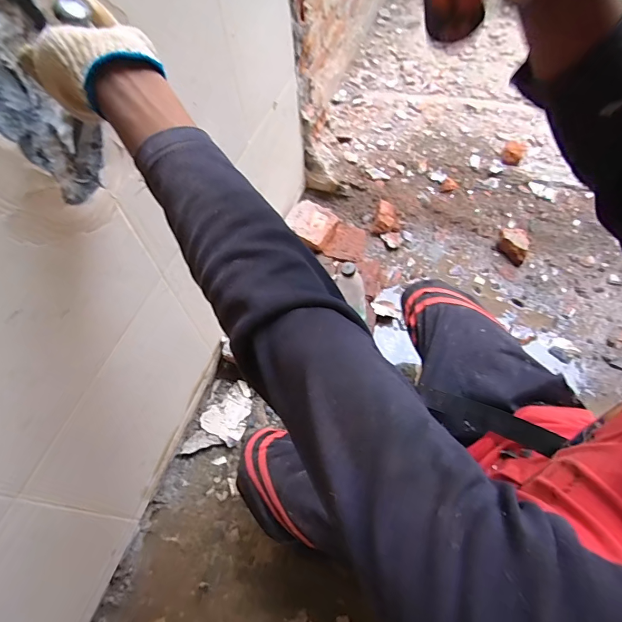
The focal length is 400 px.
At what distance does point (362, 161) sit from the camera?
46.44 inches

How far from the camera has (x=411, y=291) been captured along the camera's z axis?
738mm

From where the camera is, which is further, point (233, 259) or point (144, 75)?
point (144, 75)

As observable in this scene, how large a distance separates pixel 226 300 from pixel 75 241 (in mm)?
284

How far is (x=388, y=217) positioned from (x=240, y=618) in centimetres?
93.5

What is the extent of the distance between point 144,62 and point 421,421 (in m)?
0.314

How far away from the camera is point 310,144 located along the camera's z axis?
3.508 feet

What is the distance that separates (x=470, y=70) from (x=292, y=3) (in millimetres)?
934

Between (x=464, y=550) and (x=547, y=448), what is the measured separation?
0.390m

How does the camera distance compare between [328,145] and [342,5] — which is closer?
[328,145]

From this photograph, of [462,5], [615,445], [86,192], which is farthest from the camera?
[86,192]

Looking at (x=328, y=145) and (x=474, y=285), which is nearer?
(x=474, y=285)

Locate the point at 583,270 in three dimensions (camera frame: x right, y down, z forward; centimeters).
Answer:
(67.4, -10.1, 98.9)

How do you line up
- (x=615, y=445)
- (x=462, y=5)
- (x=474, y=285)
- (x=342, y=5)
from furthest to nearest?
1. (x=342, y=5)
2. (x=474, y=285)
3. (x=462, y=5)
4. (x=615, y=445)

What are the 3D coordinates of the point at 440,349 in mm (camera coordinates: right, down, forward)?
(212, 62, 653)

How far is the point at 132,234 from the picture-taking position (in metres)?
0.525

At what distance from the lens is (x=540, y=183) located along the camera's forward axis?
1109 mm

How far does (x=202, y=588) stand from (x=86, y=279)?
58.4cm

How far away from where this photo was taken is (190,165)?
0.932 feet

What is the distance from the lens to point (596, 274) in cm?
97.7

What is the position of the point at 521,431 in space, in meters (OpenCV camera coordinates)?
(0.258, 0.149, 0.492)

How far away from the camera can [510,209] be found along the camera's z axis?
1.086 m

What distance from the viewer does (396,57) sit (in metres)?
1.527
